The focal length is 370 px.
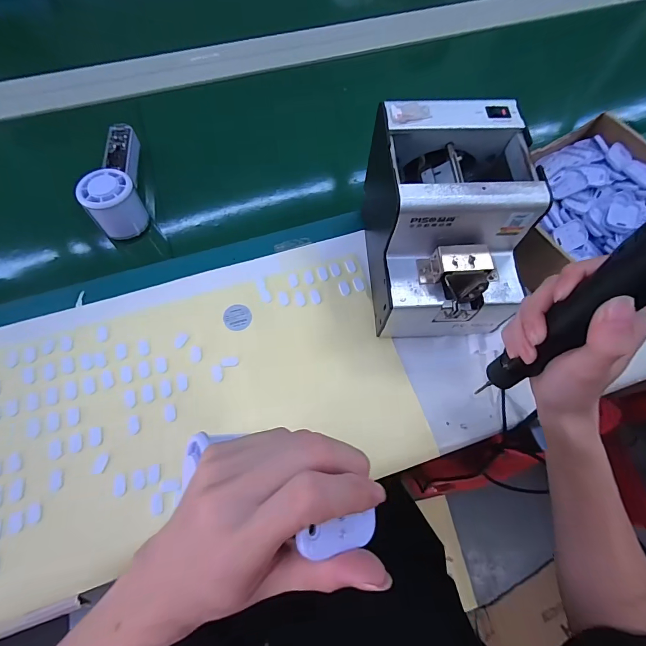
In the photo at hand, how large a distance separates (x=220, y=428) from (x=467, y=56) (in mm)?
2084

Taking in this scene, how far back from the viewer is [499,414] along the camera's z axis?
36.5 centimetres

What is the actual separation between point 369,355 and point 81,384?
0.291m

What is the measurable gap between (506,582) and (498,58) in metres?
2.181

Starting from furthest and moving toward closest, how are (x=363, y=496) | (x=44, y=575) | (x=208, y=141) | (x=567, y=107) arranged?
(x=567, y=107), (x=208, y=141), (x=44, y=575), (x=363, y=496)

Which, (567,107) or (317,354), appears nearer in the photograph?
(317,354)

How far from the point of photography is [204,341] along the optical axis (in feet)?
1.252

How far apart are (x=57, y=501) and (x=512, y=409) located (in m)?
0.432

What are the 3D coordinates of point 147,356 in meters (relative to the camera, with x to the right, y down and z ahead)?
(-0.179, 0.035, 0.374)

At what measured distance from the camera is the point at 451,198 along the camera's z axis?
0.938 feet

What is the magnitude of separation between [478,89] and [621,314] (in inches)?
85.53

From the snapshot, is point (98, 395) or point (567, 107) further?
point (567, 107)

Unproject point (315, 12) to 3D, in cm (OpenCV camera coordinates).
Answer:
(-2.7, -109.5, 128.8)

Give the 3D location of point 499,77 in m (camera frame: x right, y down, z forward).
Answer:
(0.890, -1.237, 1.846)

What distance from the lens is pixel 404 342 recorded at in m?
0.389

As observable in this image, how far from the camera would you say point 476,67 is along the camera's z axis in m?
1.831

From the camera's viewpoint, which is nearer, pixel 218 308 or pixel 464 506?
pixel 218 308

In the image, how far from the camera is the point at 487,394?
0.374 metres

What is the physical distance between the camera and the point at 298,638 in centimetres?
37.3

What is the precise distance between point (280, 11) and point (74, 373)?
1.445 m

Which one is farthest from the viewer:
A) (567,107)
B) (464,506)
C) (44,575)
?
(567,107)

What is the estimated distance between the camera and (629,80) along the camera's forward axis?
4.479 feet

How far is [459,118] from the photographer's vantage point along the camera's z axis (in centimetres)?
32.0
